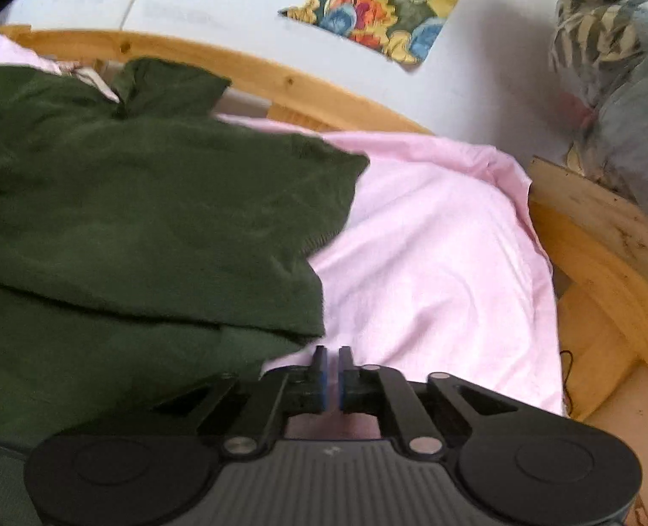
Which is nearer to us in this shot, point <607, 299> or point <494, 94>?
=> point <607, 299>
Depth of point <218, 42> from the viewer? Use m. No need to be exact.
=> 0.42 m
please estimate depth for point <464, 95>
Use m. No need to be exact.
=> 0.45 m
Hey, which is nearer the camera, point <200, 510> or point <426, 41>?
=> point <200, 510>
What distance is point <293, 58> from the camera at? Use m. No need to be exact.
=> 0.44 m
